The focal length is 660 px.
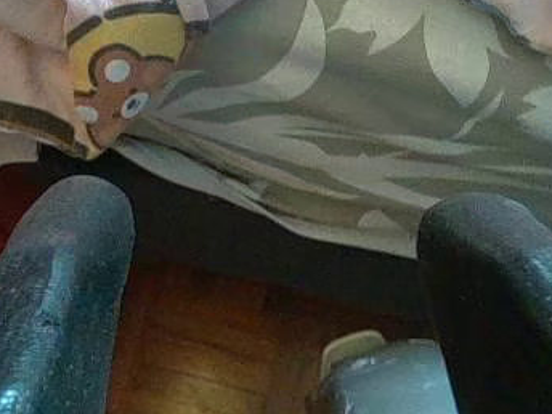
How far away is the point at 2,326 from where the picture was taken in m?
0.061

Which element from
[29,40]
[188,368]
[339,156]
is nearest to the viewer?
[29,40]

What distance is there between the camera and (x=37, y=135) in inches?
10.93

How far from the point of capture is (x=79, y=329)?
0.067m

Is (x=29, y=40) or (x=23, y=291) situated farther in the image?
(x=29, y=40)

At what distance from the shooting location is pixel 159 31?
231mm

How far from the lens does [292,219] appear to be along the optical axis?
40.7cm

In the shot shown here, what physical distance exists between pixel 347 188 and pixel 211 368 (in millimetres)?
329

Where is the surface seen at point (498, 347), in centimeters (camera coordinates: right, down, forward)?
(2.6, 1.7, 7.9)

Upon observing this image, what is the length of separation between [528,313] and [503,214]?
0.023m

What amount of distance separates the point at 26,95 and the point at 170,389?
41.1 centimetres

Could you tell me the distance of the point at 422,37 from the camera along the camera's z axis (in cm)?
25.8

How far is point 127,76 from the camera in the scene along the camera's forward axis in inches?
9.44

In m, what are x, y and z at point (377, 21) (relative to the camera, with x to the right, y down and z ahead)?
(0.040, -0.074, 0.258)

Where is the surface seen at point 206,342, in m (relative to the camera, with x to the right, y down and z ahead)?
(-0.067, 0.129, 0.628)

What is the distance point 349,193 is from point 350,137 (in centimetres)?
5.2

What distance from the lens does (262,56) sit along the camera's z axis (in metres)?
0.278

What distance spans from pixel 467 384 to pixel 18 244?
6.1 centimetres

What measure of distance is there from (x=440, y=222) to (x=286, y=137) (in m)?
0.227

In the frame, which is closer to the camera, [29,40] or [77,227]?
[77,227]

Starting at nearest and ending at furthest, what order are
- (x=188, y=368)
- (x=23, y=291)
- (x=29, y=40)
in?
(x=23, y=291) → (x=29, y=40) → (x=188, y=368)

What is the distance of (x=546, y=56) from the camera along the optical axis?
250mm

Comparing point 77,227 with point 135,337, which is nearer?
point 77,227
